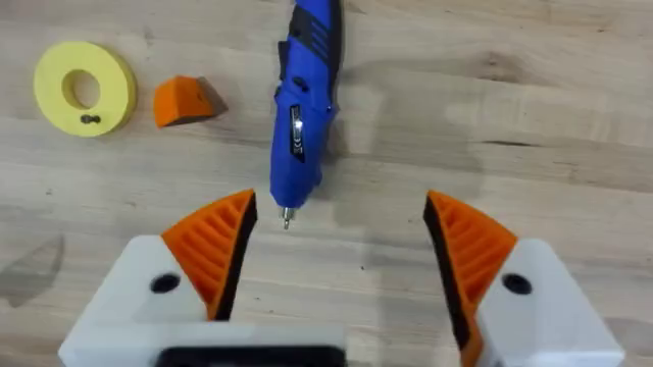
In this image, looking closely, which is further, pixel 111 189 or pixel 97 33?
pixel 111 189

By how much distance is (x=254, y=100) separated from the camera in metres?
0.366

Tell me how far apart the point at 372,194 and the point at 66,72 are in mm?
312

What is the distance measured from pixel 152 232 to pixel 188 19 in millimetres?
219

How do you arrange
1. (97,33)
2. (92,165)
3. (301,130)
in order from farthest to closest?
(92,165) → (97,33) → (301,130)

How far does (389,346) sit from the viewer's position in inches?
16.50

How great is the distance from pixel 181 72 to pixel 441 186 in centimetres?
28.1

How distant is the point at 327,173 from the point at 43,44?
29.9cm

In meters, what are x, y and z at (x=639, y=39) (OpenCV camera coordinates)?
(0.291, -0.131, 0.352)

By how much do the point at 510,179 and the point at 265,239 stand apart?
26.0 cm

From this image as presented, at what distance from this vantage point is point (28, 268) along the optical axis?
0.404 m

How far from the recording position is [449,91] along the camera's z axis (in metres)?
0.363

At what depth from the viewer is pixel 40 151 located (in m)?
0.377

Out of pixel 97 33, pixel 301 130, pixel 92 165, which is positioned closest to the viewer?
pixel 301 130

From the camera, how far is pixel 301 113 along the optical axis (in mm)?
326

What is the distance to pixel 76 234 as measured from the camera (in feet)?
1.297

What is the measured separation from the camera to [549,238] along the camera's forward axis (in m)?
0.392

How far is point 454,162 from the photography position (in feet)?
1.236

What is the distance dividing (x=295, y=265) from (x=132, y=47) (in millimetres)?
270

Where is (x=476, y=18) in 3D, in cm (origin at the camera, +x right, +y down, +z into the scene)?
(13.7, -14.9, 34.9)

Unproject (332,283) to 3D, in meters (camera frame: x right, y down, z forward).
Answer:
(0.001, 0.115, 0.405)

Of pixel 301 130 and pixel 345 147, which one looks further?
pixel 345 147
